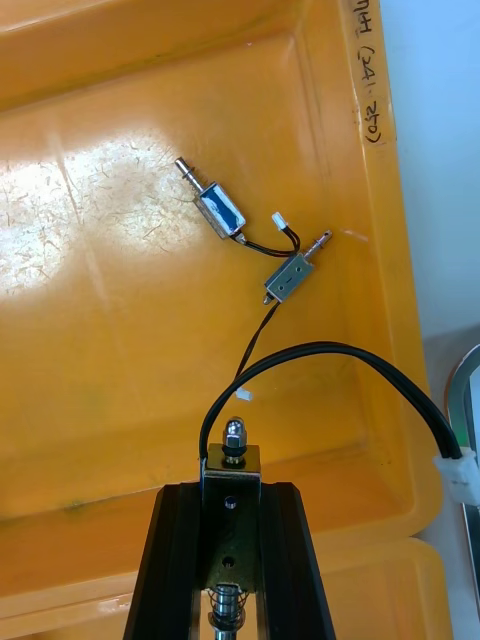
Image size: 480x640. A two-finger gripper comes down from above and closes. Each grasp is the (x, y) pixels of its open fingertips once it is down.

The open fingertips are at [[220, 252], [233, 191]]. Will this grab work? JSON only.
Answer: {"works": false, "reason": "slips"}

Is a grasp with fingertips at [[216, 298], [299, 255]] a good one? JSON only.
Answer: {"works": false, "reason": "misses"}

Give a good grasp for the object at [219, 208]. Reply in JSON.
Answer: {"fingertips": [[186, 224], [240, 181]]}

